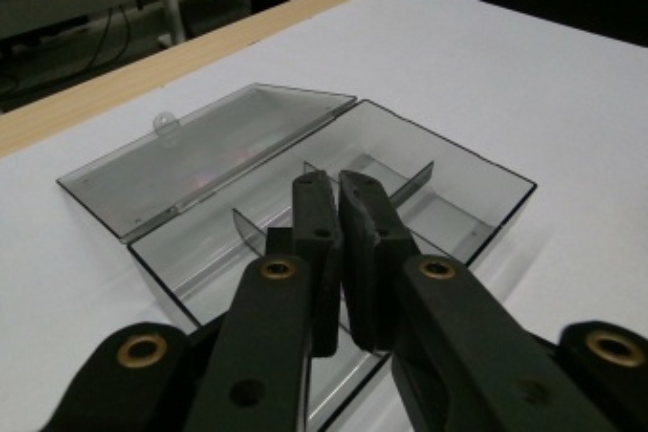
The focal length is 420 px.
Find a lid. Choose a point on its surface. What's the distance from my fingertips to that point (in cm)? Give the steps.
Where the fingertips would meet: pixel (341, 210), depth ≈ 11.2 cm
Lid: pixel (148, 180), depth ≈ 29.2 cm
Ahead = object depth − fingertip depth = 29.2 − 11.2 = 18.0 cm
Right of the fingertips ≈ -12.0 cm
Down from the fingertips ≈ -1.8 cm
Straight-line distance = √(ahead² + right² + down²) = √(18.0² + (-12.0)² + (-1.8)²) = 21.7 cm
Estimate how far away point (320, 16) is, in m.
0.484
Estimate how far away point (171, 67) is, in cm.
44.7
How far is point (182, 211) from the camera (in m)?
0.214
